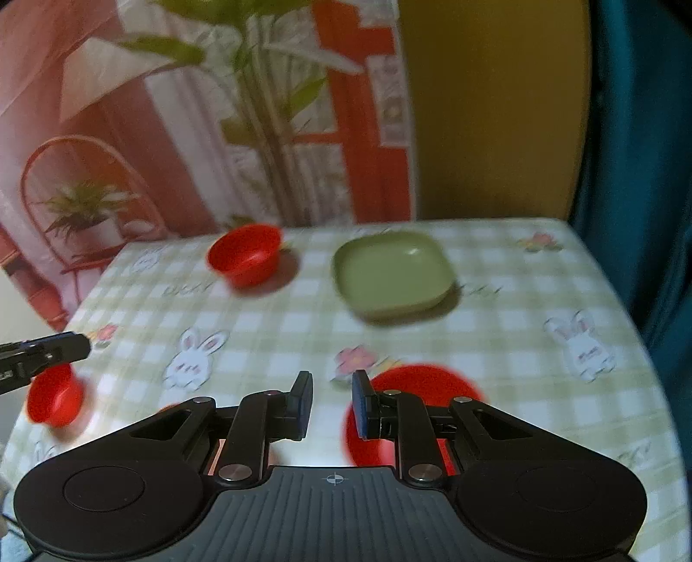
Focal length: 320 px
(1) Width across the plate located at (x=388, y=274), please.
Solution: The width of the plate located at (x=388, y=274) is 15.2 cm.
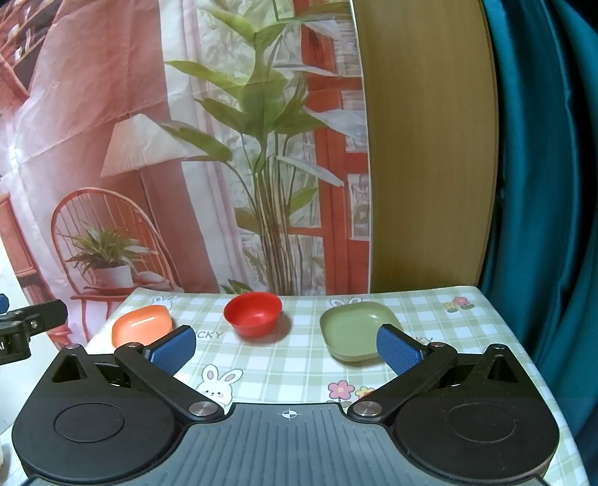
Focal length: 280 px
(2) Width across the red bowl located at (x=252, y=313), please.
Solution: The width of the red bowl located at (x=252, y=313) is 11.5 cm.
